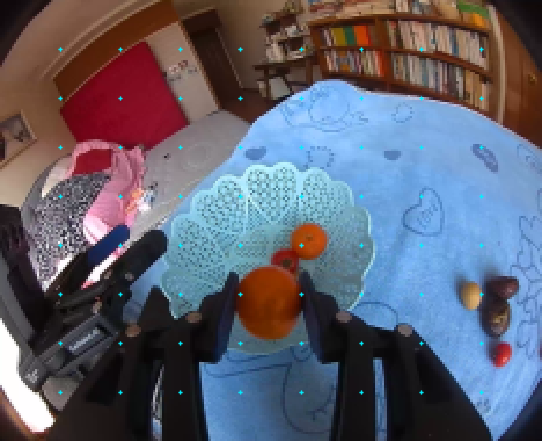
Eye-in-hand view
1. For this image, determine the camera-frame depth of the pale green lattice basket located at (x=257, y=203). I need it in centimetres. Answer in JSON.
{"result_cm": 27.4}
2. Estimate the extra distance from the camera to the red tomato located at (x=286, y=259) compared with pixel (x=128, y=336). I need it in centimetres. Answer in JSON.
{"result_cm": 14.6}
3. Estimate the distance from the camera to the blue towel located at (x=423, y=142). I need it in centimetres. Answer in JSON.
{"result_cm": 27.6}
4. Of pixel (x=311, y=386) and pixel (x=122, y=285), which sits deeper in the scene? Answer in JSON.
{"result": "pixel (x=311, y=386)"}
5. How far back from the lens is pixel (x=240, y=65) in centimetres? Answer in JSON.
{"result_cm": 384.0}
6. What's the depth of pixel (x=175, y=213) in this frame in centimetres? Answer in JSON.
{"result_cm": 29.3}
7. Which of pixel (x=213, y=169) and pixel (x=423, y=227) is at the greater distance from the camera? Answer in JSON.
{"result": "pixel (x=213, y=169)"}
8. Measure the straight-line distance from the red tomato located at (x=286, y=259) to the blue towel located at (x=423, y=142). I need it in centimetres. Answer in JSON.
{"result_cm": 32.2}
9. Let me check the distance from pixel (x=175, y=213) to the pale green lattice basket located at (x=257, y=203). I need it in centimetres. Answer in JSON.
{"result_cm": 12.8}
